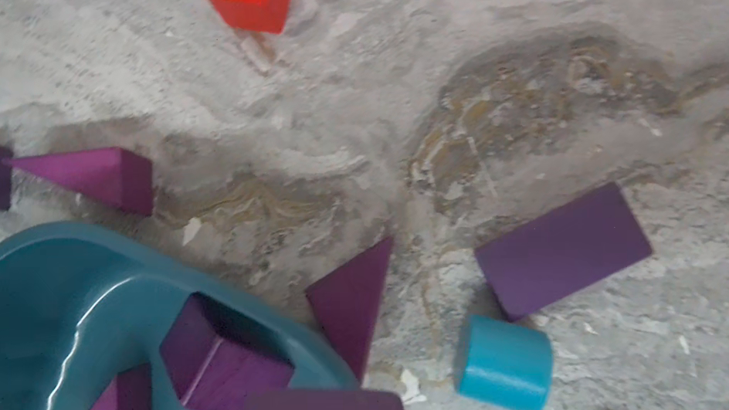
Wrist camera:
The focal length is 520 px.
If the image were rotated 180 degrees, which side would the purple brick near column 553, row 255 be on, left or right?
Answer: Left
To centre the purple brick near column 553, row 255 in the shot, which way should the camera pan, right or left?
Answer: Right
